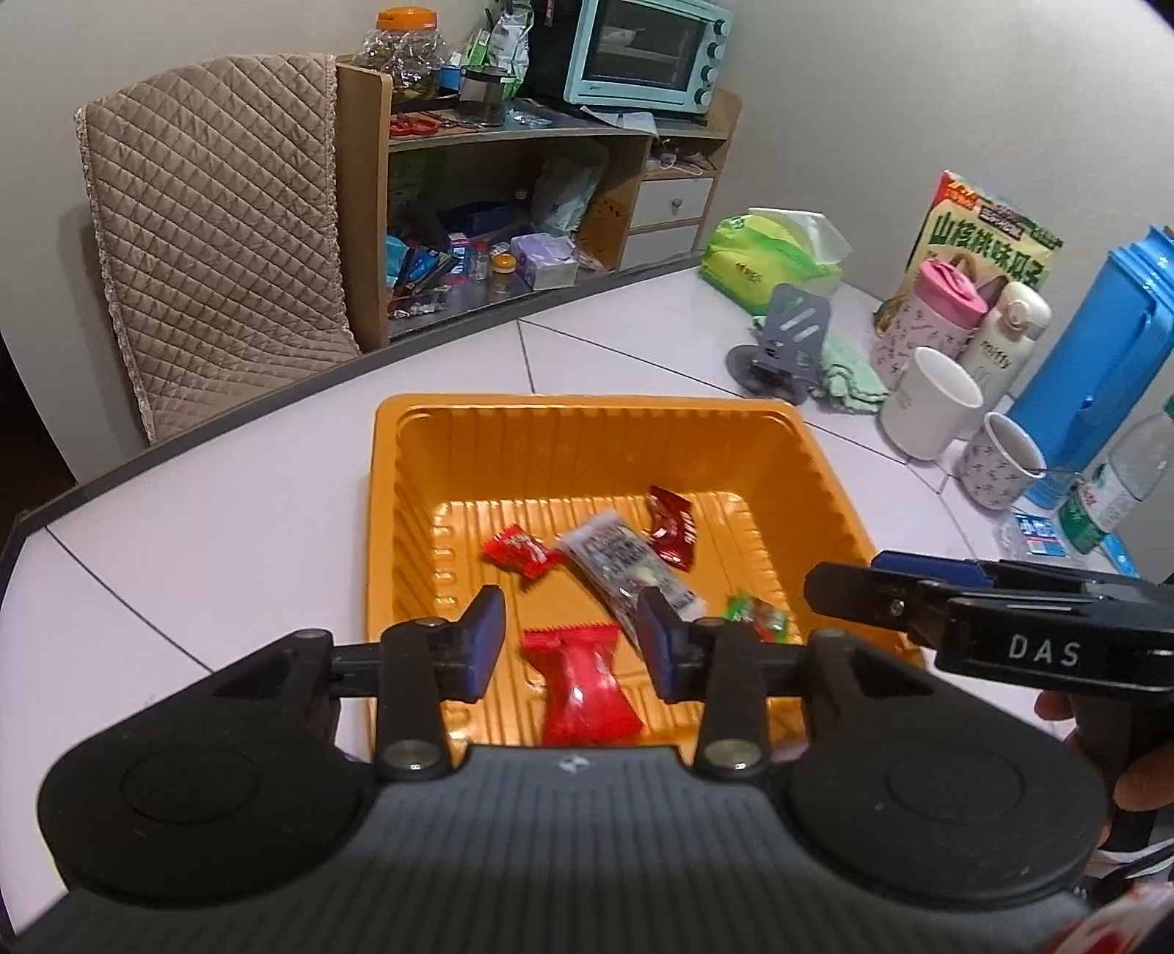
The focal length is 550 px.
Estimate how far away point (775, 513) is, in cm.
35.4
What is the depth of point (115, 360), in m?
0.874
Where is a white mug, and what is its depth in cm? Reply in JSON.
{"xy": [927, 401], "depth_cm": 41.8}
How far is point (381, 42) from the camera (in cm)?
71.5
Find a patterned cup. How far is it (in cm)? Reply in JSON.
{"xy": [1001, 459], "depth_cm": 39.4}
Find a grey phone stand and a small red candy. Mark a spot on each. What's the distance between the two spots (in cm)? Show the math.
Grey phone stand: pixel (788, 342), depth ≈ 44.5 cm
Small red candy: pixel (517, 551), depth ≈ 30.4 cm
Difference in the image plane ≈ 26.8 cm
Depth difference = 44.5 - 30.4 = 14.1 cm
Total distance = sqrt(difference in the image plane^2 + depth difference^2) = sqrt(26.8^2 + 14.1^2) = 30.3 cm
